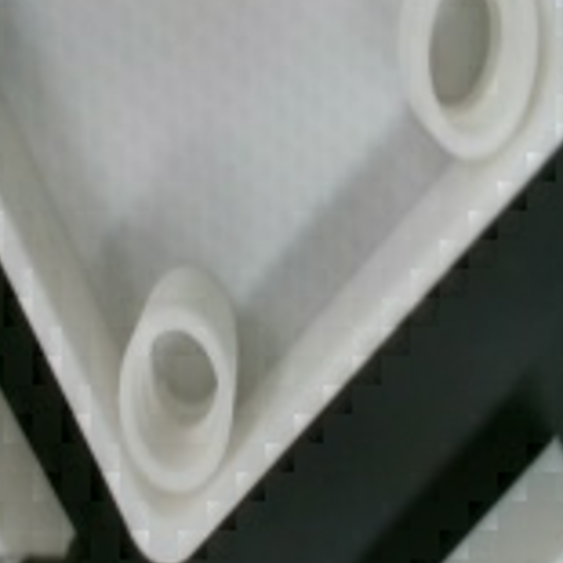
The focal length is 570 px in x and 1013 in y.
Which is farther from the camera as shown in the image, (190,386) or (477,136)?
(190,386)

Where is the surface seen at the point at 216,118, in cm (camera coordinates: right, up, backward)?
(-2.1, 2.9, -18.3)

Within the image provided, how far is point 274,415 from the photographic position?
0.573 feet

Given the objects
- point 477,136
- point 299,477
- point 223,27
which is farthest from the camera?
point 299,477

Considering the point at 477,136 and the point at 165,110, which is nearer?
the point at 477,136

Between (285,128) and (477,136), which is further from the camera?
(285,128)

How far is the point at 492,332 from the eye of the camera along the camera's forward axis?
198 millimetres

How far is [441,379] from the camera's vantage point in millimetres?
201

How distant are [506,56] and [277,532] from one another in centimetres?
11.9

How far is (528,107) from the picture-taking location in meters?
0.16

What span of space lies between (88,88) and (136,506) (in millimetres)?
74

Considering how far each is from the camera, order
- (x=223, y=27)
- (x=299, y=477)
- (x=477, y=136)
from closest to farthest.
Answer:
(x=477, y=136)
(x=223, y=27)
(x=299, y=477)

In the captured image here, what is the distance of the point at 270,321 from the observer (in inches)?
7.64

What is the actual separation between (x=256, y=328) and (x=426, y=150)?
2.58 inches

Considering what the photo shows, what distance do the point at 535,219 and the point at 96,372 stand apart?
0.485 feet

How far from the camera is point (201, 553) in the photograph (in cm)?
21.0

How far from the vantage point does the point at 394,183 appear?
0.19 m

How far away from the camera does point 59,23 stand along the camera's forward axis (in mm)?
178

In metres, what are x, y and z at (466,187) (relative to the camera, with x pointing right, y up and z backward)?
(0.053, 0.015, -0.164)

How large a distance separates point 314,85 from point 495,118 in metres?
0.06

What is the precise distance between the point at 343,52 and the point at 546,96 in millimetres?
60

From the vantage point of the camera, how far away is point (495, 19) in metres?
0.17

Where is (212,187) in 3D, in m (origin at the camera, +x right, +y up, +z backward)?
(-0.022, 0.017, -0.186)
